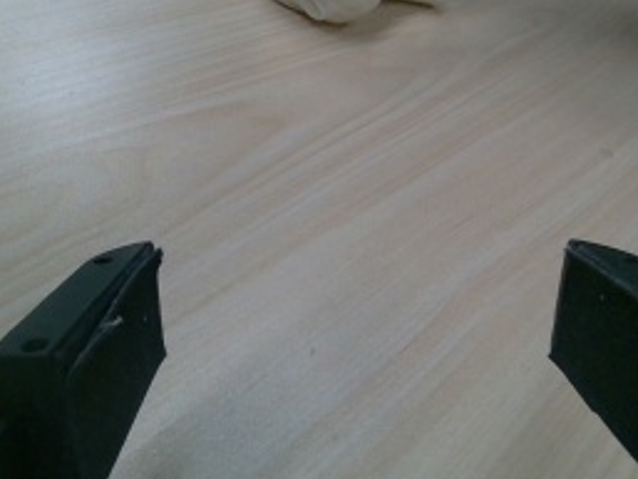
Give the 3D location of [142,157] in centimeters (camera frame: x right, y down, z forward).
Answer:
(-6.2, -2.9, 18.7)

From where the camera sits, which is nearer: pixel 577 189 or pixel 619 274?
pixel 619 274

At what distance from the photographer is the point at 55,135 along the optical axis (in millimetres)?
184

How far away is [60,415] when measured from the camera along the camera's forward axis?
2.50 inches

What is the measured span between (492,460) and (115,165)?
14.9 cm

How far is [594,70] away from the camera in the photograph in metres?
0.293

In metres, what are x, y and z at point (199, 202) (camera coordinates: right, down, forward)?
(-0.040, -0.013, 0.180)

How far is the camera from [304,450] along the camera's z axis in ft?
0.454

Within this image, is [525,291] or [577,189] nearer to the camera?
[525,291]

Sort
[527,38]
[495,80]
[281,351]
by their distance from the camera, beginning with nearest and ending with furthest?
[281,351] < [495,80] < [527,38]

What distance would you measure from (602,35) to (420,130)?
0.174m

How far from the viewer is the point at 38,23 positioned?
21.9cm

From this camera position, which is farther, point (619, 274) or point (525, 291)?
point (525, 291)

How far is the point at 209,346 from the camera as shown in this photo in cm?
15.0

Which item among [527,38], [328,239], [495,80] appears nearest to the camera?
[328,239]

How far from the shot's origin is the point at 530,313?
18.1 cm

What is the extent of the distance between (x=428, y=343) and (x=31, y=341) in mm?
123

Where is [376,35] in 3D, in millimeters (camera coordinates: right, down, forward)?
(28, -101, 268)

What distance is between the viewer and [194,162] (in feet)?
0.624

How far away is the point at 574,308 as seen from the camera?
0.091 m

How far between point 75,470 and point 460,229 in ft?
0.520

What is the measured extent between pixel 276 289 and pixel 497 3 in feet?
0.822

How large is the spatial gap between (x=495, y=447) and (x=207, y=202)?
115mm
